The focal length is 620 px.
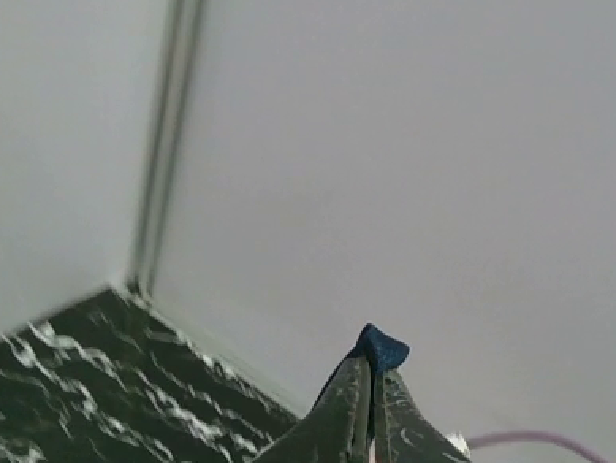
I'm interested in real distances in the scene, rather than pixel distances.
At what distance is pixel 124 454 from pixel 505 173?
0.50m

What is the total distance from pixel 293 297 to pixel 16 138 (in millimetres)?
349

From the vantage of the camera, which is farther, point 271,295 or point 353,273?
point 271,295

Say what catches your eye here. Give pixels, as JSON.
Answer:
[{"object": "bra", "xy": [384, 343]}]

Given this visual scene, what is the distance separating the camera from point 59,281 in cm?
80.7

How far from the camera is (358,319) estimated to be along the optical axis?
75.5 centimetres

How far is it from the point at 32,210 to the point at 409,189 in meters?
0.41

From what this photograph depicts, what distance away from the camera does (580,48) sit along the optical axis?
53.1 centimetres

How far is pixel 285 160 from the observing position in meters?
0.73

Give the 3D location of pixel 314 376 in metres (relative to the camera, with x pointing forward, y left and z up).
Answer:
(0.827, -0.009, -0.196)

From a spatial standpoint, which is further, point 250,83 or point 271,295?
point 271,295

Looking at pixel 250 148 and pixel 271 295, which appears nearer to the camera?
pixel 250 148

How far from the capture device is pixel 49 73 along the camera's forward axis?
0.64 metres

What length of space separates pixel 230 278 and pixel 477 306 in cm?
34.2

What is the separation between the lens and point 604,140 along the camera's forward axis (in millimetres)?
542

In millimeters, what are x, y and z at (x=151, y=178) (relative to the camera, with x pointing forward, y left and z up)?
(831, 198, 65)

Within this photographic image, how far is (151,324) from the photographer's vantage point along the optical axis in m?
0.85

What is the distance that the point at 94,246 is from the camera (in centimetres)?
82.7
